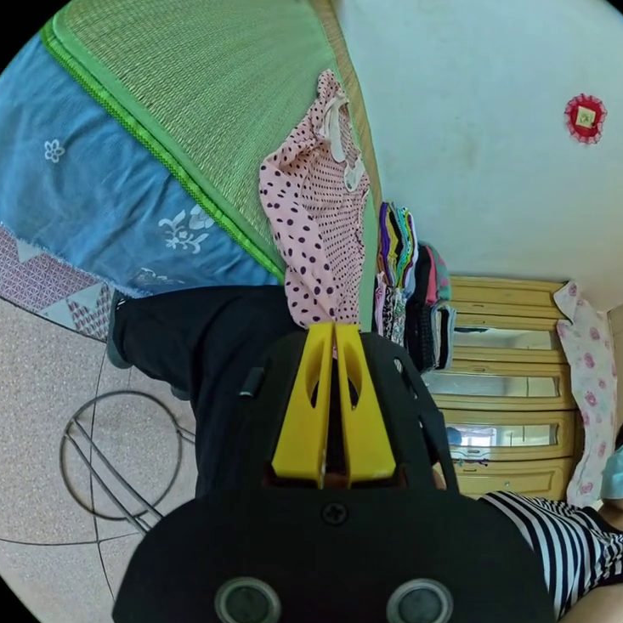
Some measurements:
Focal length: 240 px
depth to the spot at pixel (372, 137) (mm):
1161
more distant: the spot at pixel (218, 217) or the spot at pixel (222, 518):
spot at pixel (218, 217)
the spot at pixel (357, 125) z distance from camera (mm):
881
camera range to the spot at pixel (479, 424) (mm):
1578
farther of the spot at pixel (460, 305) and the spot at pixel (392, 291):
spot at pixel (460, 305)
